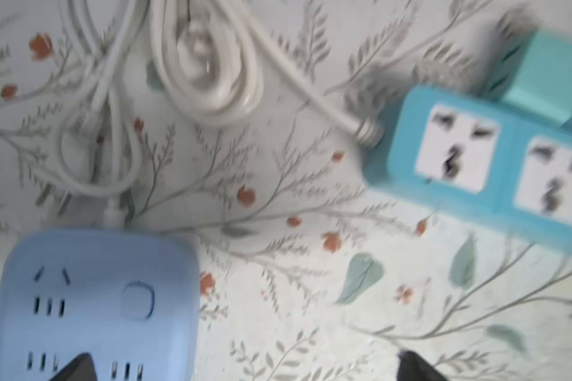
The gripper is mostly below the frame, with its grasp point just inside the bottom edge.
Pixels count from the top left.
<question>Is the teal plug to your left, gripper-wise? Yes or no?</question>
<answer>no</answer>
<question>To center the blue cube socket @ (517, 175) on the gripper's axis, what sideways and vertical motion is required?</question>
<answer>Go 135 mm right and 30 mm up.</answer>
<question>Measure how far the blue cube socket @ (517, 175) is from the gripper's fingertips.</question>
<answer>approx 157 mm</answer>
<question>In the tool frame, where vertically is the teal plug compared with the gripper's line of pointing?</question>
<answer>Nudge it 69 mm up.</answer>
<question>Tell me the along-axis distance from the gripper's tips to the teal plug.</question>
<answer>Around 99 mm to go.</answer>
